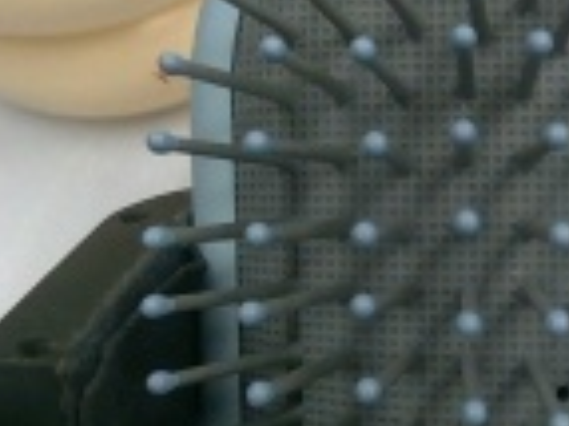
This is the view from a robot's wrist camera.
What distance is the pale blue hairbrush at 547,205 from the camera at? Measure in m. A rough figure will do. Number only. 0.08
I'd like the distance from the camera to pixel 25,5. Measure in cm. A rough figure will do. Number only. 18
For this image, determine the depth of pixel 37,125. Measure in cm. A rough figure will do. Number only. 23
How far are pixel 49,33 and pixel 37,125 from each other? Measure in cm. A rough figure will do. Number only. 5
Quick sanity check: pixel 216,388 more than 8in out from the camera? No.
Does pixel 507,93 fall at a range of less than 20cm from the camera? Yes.
